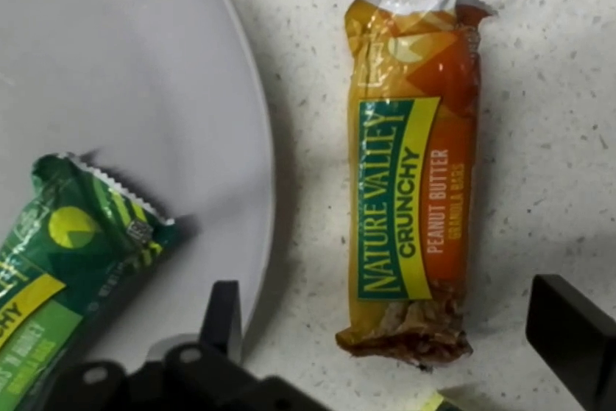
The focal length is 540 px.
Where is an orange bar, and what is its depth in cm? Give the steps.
Location: (413, 186)
Endpoints: (350, 175), (472, 184)
Span in pixels = sqrt((472 - 350)^2 + (184 - 175)^2) = 122 px
Actual span ≈ 3.9 cm
Distance = focal length * actual span / span in pixels = 540 * 3.9 / 122 = 17.3 cm
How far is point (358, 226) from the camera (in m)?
0.179
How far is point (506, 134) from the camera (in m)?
0.194
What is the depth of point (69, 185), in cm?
18.2
